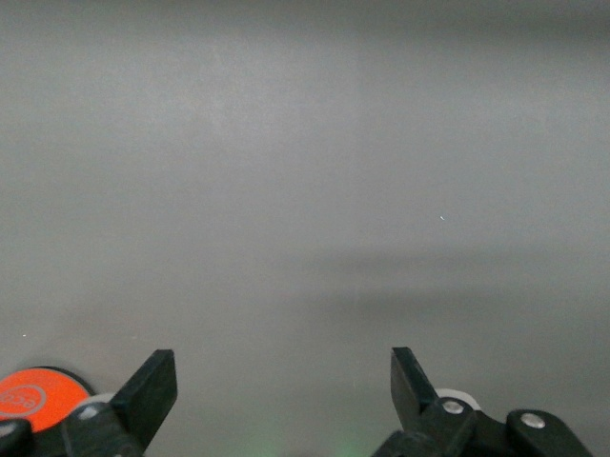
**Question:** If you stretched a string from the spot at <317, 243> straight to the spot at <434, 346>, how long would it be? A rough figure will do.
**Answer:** about 27 cm

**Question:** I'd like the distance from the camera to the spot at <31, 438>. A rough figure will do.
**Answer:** about 10 cm

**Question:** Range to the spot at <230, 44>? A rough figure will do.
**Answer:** about 54 cm

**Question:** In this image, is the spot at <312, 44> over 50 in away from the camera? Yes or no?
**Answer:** no

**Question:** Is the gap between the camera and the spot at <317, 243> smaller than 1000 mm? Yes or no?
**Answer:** yes

